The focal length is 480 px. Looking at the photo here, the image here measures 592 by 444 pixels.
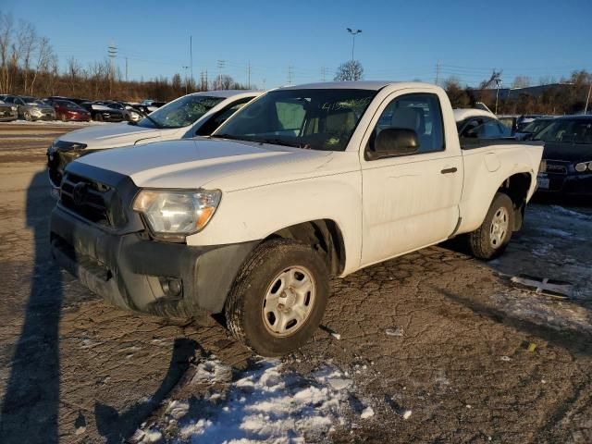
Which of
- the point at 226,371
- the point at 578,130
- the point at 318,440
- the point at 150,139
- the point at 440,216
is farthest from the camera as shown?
the point at 578,130

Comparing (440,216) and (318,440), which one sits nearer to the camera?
(318,440)

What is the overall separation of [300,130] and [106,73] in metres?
74.5

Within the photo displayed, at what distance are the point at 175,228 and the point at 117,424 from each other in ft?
3.60

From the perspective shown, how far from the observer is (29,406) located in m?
2.64

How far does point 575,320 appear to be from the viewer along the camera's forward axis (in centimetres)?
394

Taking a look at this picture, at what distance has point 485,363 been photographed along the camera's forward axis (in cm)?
324

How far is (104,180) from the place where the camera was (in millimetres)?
3078

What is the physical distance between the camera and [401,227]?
3945mm

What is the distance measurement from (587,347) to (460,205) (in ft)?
5.29

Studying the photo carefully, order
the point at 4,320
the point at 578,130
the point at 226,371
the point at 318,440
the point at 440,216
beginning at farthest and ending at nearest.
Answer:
1. the point at 578,130
2. the point at 440,216
3. the point at 4,320
4. the point at 226,371
5. the point at 318,440

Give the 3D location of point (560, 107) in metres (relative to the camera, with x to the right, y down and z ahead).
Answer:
(35.44, -15.33, 64.25)

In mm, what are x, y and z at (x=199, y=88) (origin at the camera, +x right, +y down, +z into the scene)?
(-15935, -22035, 78938)

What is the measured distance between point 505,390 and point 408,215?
1.55 m

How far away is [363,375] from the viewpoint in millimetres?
3049

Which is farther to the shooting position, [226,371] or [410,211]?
[410,211]

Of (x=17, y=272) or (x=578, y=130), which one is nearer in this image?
(x=17, y=272)

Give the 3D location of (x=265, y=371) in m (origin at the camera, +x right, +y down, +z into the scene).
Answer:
(-0.20, 0.95, 3.06)

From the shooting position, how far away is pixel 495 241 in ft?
17.8

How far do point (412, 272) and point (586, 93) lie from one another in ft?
254

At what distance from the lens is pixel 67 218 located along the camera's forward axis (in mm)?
3365

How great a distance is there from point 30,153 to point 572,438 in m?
14.3

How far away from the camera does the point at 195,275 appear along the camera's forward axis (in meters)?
2.72
